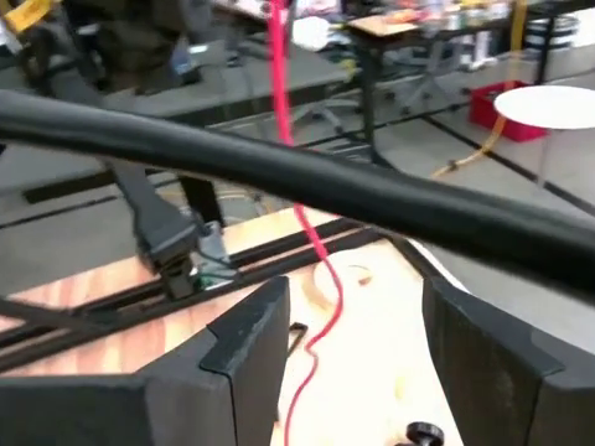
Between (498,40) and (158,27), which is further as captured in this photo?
(498,40)

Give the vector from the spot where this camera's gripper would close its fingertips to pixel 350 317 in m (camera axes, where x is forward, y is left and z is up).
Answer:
(0.479, -0.061, -0.121)

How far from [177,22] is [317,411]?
43.4 centimetres

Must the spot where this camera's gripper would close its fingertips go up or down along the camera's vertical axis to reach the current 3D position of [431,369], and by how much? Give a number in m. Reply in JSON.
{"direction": "down", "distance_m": 0.169}

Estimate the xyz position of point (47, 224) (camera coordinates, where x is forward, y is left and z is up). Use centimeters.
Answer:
(252.5, 152.4, -1.2)

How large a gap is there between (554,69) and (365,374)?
3968mm

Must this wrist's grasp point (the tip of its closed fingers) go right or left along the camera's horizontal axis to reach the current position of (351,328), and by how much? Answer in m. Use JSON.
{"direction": "right", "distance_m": 0.061}

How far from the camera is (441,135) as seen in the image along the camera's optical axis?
2.769 metres

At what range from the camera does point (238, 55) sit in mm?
1063

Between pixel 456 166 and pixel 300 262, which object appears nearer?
pixel 300 262

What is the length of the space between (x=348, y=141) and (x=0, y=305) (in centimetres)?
248.6

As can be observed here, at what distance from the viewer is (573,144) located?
2408 mm

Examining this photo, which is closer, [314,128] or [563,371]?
[563,371]

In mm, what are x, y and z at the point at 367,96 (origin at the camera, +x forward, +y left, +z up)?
(2530, -450, 811)

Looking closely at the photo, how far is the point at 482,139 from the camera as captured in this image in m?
2.642

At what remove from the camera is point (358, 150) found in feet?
8.429

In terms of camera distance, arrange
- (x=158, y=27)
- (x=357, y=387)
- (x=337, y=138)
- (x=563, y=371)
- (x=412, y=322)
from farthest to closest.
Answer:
1. (x=337, y=138)
2. (x=412, y=322)
3. (x=357, y=387)
4. (x=158, y=27)
5. (x=563, y=371)

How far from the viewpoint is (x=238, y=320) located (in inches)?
3.09

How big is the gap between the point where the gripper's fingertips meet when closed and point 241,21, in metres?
0.220

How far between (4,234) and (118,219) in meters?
0.710

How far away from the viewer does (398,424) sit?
45.4 centimetres

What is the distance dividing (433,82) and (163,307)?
3.239 meters

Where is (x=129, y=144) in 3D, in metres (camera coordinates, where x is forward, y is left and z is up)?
(0.060, 0.024, 0.011)

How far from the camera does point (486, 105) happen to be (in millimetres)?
2746

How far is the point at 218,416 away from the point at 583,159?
281.3cm

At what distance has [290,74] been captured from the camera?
0.916 meters

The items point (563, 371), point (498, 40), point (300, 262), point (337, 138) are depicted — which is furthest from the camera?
point (498, 40)
